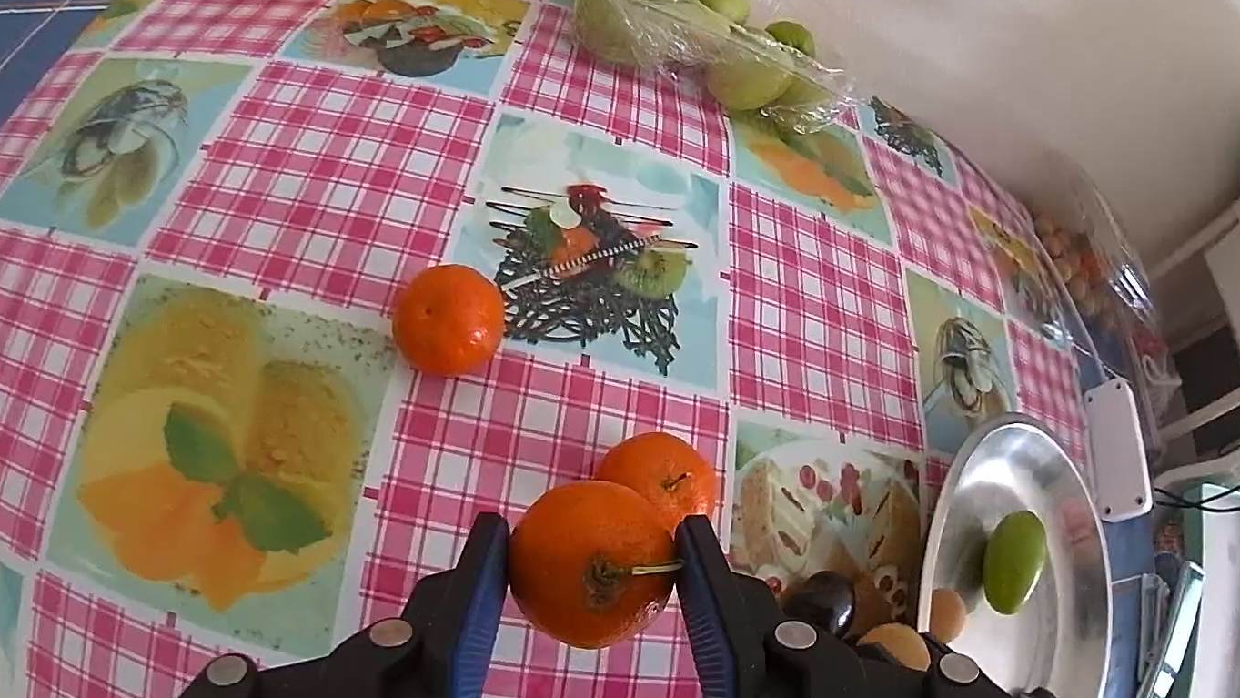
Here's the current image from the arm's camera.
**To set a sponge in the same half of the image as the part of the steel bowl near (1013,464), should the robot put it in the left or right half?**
Right

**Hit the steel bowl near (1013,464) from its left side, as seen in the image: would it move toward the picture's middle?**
No

